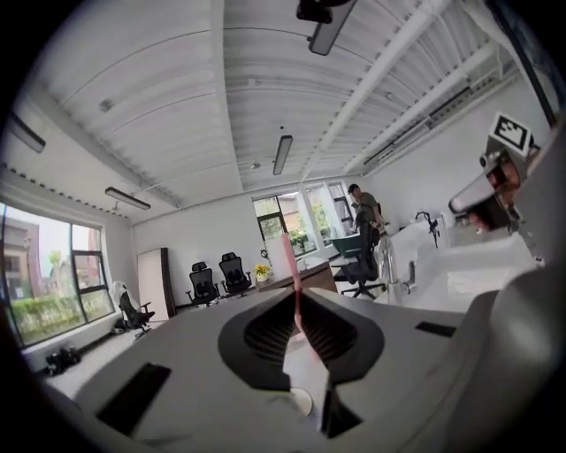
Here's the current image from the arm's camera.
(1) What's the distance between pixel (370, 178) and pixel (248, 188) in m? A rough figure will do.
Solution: Approximately 4.4m
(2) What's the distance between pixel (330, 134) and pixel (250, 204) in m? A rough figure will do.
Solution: Approximately 2.5m
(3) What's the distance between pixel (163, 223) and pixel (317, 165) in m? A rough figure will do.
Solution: Approximately 4.5m
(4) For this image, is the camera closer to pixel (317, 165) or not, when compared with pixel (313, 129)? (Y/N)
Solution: N
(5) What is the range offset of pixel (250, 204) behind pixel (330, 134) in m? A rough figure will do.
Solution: Approximately 1.3m
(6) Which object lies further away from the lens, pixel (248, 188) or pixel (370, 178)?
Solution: Pixel (370, 178)
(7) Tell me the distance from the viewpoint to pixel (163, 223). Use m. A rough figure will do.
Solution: Approximately 2.7m
